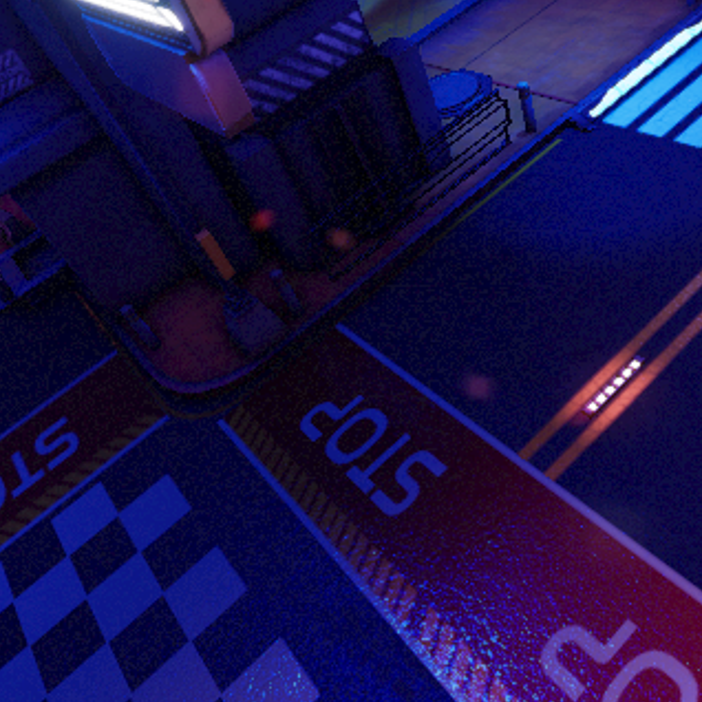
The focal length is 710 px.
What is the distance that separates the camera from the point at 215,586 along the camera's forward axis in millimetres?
10027

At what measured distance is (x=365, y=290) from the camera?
1297 cm

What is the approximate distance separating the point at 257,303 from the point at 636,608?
7435mm

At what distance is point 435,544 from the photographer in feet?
30.2

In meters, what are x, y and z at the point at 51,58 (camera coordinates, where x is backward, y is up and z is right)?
(-11.63, 4.84, -4.86)

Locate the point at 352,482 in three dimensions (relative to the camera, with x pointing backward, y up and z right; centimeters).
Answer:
(-1032, -184, 6)

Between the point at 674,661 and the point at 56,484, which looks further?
the point at 56,484

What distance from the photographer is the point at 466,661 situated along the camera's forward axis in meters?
8.15

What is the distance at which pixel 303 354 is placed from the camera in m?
12.4

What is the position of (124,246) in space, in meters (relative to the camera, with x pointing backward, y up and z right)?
(-13.99, 2.10, -4.35)

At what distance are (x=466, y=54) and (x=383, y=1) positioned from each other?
18.4 feet

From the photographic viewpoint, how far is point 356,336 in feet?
40.2

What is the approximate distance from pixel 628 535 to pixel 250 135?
8726 millimetres

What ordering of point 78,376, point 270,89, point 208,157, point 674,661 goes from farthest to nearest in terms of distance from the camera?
point 78,376, point 208,157, point 270,89, point 674,661

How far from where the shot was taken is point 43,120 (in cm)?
1220

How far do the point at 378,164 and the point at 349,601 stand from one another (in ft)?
26.3

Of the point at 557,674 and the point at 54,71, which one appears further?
the point at 54,71

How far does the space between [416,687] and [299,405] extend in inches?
190

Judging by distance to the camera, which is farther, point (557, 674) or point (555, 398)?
point (555, 398)

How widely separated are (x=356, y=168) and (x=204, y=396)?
5015 millimetres

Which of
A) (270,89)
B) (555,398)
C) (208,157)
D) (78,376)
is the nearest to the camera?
(555,398)

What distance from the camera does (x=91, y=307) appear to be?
15843 millimetres

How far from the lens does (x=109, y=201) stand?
13.4 meters
